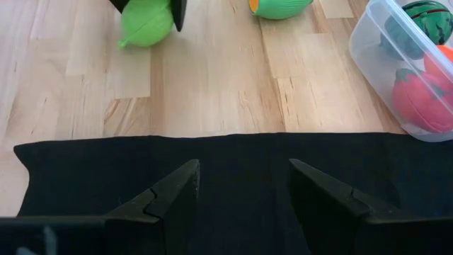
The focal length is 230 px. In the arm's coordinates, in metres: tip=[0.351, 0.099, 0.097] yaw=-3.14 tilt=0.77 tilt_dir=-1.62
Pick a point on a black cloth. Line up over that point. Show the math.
Black cloth: at (211, 176)
Going straight down, the gripper lands at: (231, 196)
Gap right in the image ≈ -0.018 m
Gap up in the image ≈ 0.016 m
Image right, in the arm's axes = (cos(yaw), sin(yaw)) = (cos(-3.14), sin(-3.14)) = (-1.000, -0.002)
Image up, in the arm's axes = (-sin(yaw), cos(yaw)) = (0.002, -1.000)
Move = gap right · image right + gap up · image up = -0.018 · (-1.000, -0.002) + 0.016 · (0.002, -1.000) = (0.018, -0.016) m
Goal = tip + move = (0.351, 0.099) + (0.018, -0.016) = (0.369, 0.083) m
Length of the move = √(0.018² + (-0.016)²) = 0.024 m
Lined up to begin with (within 0.02 m)? 0.024 ≥ 0.02, so no
